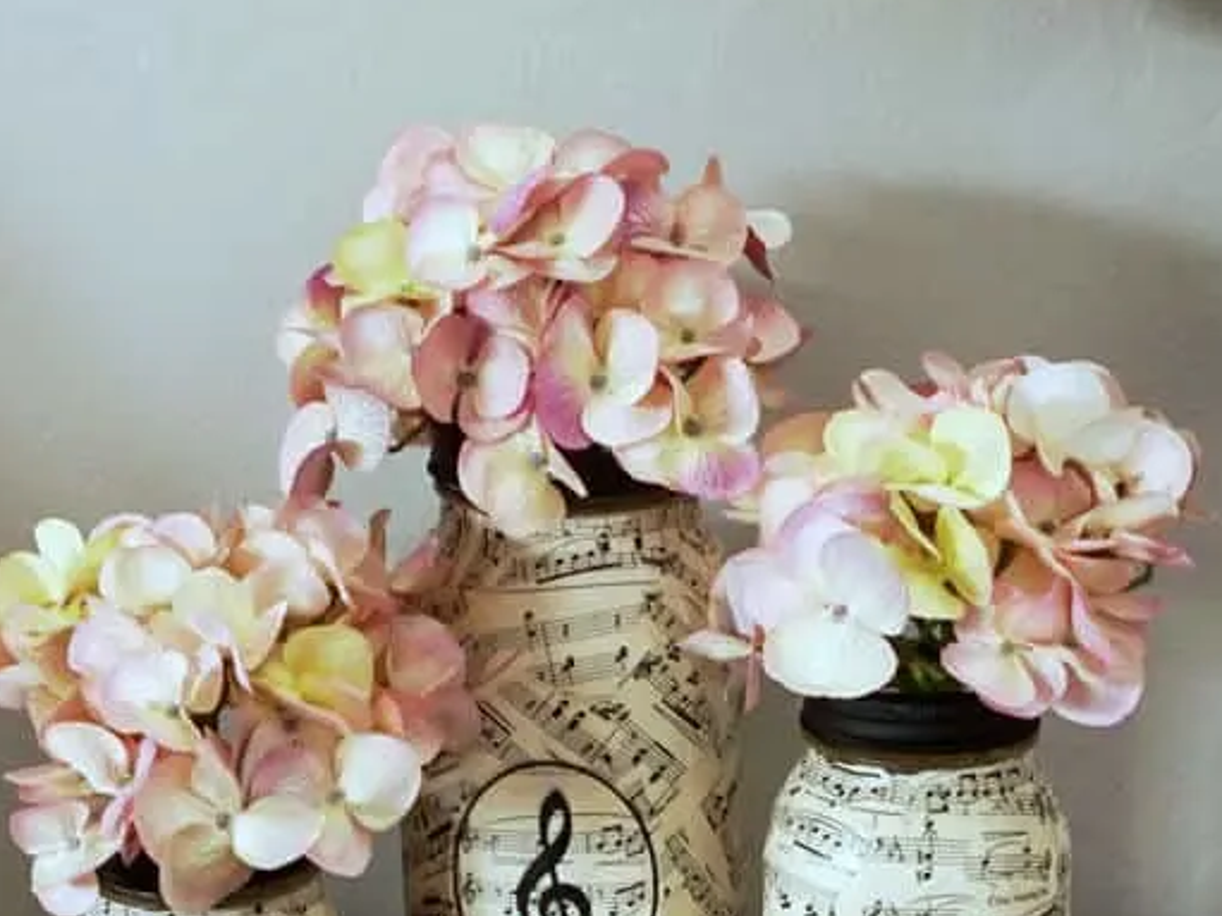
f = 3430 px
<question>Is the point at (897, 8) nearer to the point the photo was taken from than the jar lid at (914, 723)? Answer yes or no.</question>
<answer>no</answer>
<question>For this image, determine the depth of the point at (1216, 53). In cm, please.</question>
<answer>Approximately 105.0cm.</answer>
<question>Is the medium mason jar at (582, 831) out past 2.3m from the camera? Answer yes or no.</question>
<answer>no</answer>
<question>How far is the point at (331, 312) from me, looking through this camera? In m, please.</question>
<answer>Roughly 0.930m from the viewpoint.</answer>
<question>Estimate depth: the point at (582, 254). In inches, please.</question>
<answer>It's about 35.5in away.</answer>
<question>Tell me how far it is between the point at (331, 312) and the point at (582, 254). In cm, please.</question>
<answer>About 7.6cm.</answer>
